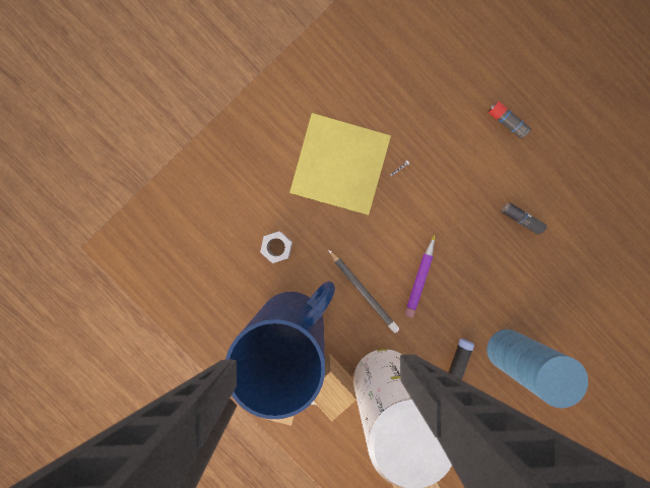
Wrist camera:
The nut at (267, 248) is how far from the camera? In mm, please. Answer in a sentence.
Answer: The nut at (267, 248) lies at roughly 310 mm from the camera.
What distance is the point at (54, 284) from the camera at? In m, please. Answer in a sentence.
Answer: In this image, the depth of the point at (54, 284) is roughly 1.000 m.
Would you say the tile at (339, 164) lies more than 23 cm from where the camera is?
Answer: Yes
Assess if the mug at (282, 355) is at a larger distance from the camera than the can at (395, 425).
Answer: Yes
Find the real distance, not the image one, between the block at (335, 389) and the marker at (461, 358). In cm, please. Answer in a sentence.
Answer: Taking depth into account, the block at (335, 389) and the marker at (461, 358) are 15.2 cm apart.
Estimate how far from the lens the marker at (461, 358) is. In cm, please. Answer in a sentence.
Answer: Seen from the camera, the marker at (461, 358) lies at a depth of 31.3 cm.
